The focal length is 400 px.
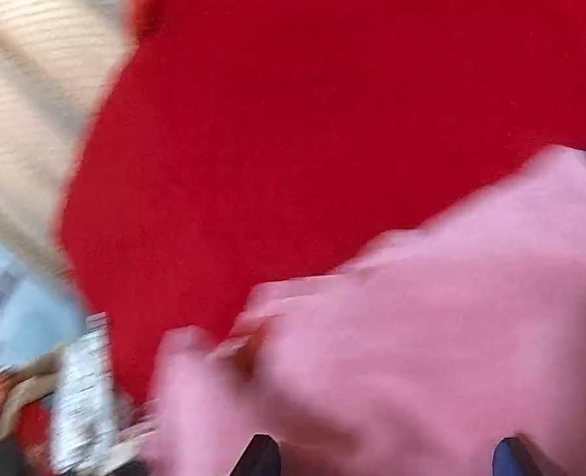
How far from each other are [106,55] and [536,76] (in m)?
0.916

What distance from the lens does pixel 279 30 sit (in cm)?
39.0

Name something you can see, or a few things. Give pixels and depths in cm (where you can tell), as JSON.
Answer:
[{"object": "blanket", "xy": [408, 39], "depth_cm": 29.9}, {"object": "garment", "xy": [441, 331]}]

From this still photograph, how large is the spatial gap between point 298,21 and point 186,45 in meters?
0.196

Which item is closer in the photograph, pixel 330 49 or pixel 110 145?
pixel 330 49

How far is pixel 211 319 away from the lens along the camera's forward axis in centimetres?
54.5

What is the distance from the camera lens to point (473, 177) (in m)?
0.280

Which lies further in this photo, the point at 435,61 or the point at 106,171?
the point at 106,171

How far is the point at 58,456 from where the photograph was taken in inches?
29.86

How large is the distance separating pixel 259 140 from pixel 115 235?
42.0 centimetres

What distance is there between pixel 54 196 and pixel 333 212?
110.8 centimetres

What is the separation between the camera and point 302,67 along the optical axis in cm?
37.9

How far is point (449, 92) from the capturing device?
0.283 m

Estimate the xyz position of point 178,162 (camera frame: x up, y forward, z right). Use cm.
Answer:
(11.0, 54.0, -16.2)

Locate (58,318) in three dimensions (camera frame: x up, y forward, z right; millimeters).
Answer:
(-238, 1313, -904)

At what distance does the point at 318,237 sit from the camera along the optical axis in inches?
15.57

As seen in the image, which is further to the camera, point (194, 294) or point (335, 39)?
point (194, 294)

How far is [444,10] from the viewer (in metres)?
0.273
